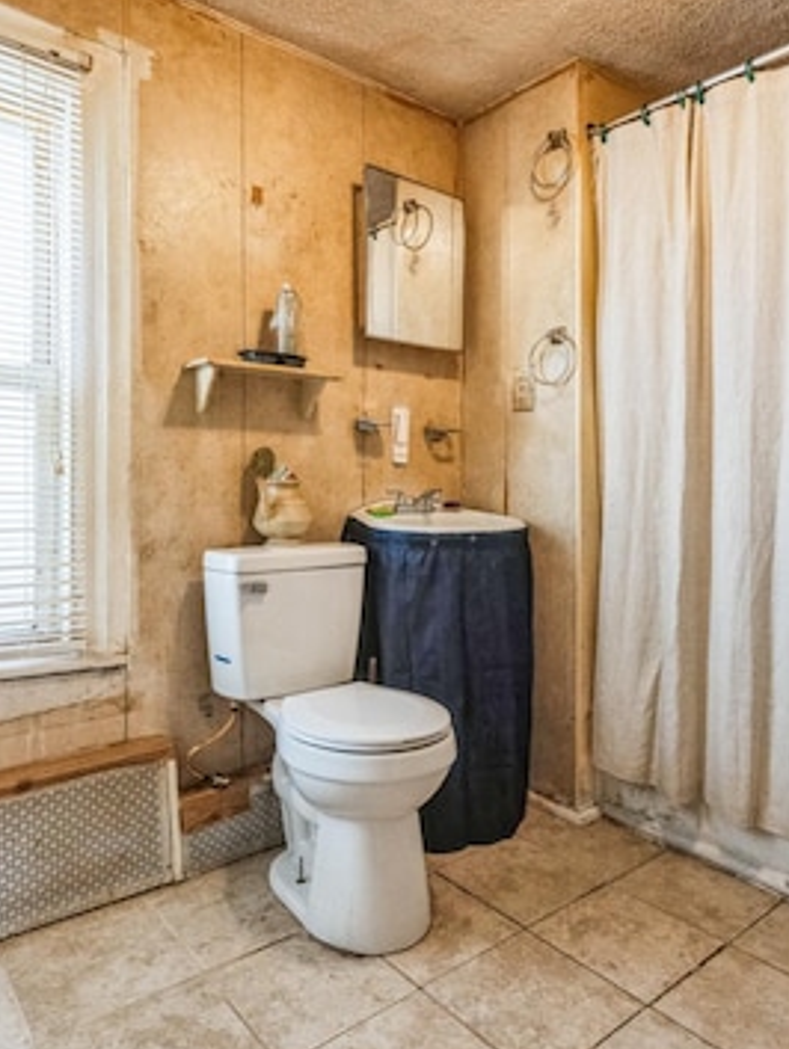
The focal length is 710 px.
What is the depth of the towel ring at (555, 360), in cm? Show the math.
Edge pixels: (554, 326), (554, 388)
Real span ≈ 19.6 cm
Apparent span = 388 - 326 = 62 px
Depth = focal length · real span / apparent span = 710 · 19.6 / 62 = 224.5 cm
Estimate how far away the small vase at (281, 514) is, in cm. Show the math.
Edge pixels: (281, 480), (281, 542)
Real span ≈ 17.6 cm
Apparent span = 542 - 480 = 62 px
Depth = focal length · real span / apparent span = 710 · 17.6 / 62 = 201.5 cm
